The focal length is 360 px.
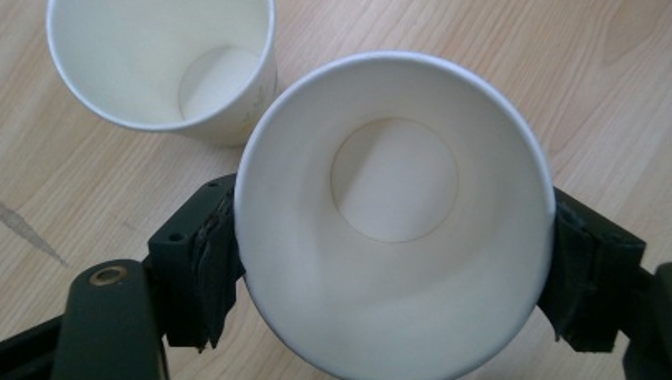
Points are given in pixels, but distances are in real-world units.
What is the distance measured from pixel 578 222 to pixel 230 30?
0.170 meters

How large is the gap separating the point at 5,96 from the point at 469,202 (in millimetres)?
241

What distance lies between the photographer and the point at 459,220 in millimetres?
120

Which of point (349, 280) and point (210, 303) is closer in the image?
point (210, 303)

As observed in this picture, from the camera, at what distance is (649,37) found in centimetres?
19.5

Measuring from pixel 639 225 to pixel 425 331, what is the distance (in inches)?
6.78

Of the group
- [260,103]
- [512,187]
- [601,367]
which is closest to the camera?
[512,187]

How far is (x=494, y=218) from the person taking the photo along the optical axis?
0.313 ft

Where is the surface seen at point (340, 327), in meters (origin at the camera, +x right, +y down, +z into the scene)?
(0.001, 0.035, 0.090)

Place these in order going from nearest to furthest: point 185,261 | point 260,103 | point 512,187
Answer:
point 185,261, point 512,187, point 260,103

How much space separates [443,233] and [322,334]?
0.200 feet

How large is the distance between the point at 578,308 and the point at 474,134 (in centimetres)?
4.6

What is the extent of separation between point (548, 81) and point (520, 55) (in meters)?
0.021

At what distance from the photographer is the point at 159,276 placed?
0.068 metres

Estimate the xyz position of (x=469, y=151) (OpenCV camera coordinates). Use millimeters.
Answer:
(39, -11, 105)

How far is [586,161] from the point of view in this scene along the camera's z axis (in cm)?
19.0

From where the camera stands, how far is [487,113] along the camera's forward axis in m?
0.080

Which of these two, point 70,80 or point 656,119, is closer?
point 70,80

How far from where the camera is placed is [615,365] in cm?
18.3

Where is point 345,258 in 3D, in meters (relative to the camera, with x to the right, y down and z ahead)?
(0.003, 0.023, 0.122)

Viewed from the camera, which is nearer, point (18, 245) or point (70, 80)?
point (70, 80)

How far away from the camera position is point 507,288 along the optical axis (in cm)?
8.3

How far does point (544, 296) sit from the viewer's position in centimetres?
8.1
